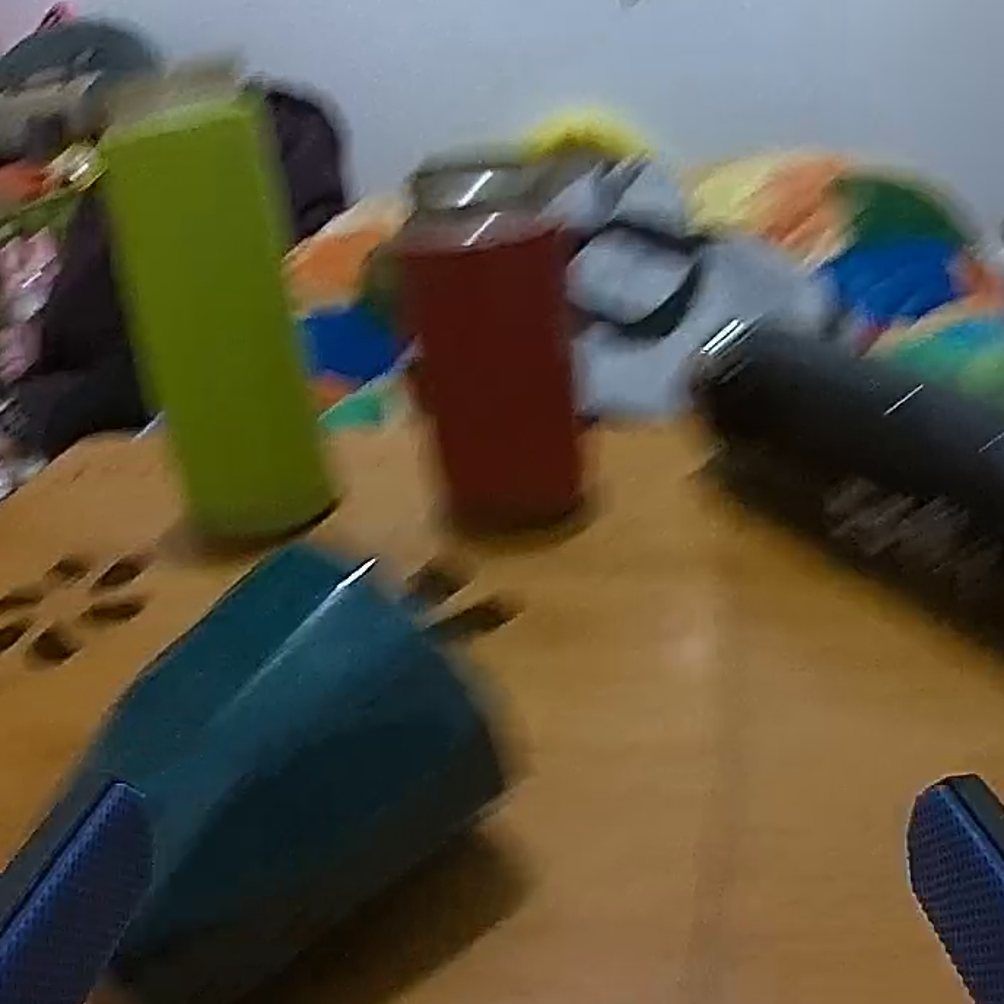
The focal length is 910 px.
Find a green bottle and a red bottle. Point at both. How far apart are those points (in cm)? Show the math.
Green bottle: at (190, 187), depth ≈ 27.6 cm
Red bottle: at (482, 266), depth ≈ 27.7 cm
Offset in the image plane ≈ 10.5 cm
Depth offset = 27.7 − 27.6 = 0.1 cm
Straight-line distance = √(offset in the image plane² + depth offset²) = √(10.5² + 0.1²) = 10.5 cm
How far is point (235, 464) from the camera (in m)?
0.326
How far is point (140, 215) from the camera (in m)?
0.280
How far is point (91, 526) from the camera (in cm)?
37.3
